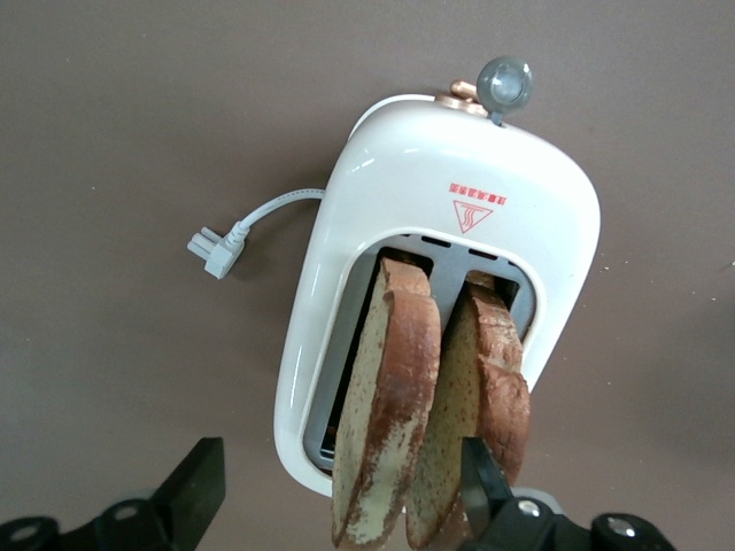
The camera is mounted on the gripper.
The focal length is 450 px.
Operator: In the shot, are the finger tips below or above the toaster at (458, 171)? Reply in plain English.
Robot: The finger tips appear below the toaster at (458, 171) in the shot.
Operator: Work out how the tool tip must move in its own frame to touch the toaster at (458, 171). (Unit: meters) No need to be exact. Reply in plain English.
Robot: The hand-frame displacement from the fingertips to the toaster at (458, 171) is 0.05 meters right, 0.10 meters up and 0.02 meters forward.
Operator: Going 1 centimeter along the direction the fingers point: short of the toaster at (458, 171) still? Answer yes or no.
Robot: yes
